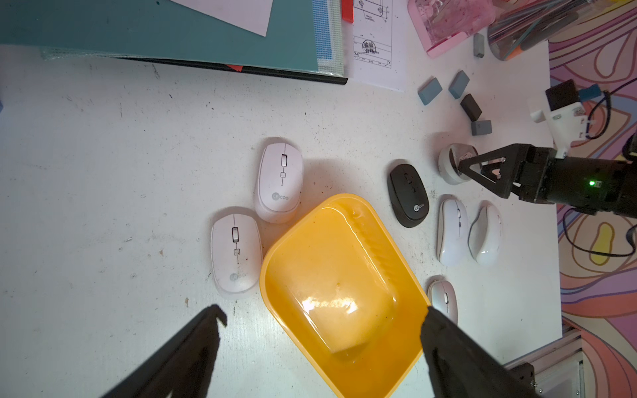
Operator: Tell me which way, left or right, the TCP should go for the grey mouse at pixel [441, 293].
A: right
B: left
Robot: A
Operator: For alignment with the black mouse at pixel [408, 194], is a rightward move of the end effector required?
A: No
B: Yes
Robot: B
Operator: Along the tool's pointing axis, how far past the tip is the grey mouse at pixel [441, 293]?
A: 8.3 in
B: 4.6 in
Robot: A
Operator: How far away along the pointing direction is the black mouse at pixel [408, 194] from the gripper fingertips?
A: 21.7 in
B: 10.0 in
C: 46.7 in
Robot: B
